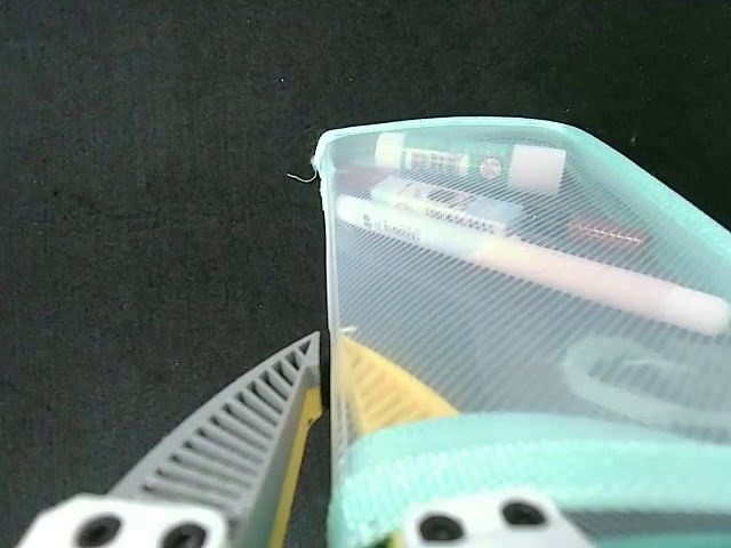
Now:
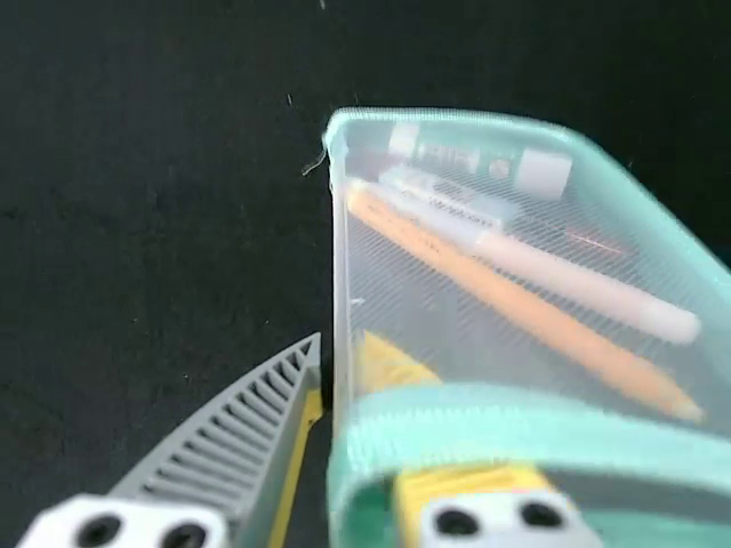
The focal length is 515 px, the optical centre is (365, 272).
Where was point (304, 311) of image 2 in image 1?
[298, 298]
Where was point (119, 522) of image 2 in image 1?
on the gripper
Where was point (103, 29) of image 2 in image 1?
out of view
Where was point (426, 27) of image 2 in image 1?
out of view
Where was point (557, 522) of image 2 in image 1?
on the gripper
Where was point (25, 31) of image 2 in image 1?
out of view
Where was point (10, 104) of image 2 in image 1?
out of view
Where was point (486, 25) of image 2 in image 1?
out of view
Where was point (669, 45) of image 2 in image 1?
out of view
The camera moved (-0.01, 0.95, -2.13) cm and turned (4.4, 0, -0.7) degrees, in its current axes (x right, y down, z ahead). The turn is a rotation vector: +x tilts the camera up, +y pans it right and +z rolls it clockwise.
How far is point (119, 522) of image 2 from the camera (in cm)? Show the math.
Match in image 1: it moves with the camera, so can't triangulate
Depth: about 7.4 cm
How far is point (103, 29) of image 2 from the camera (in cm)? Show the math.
Match in image 1: out of view, so can't triangulate
Depth: about 31.5 cm
